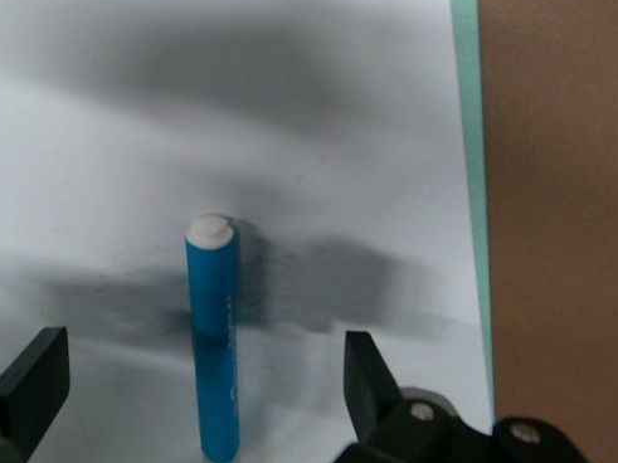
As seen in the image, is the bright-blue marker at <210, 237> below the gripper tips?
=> no
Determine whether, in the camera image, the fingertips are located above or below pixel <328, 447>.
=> above
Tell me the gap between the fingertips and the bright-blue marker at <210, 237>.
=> 38 mm
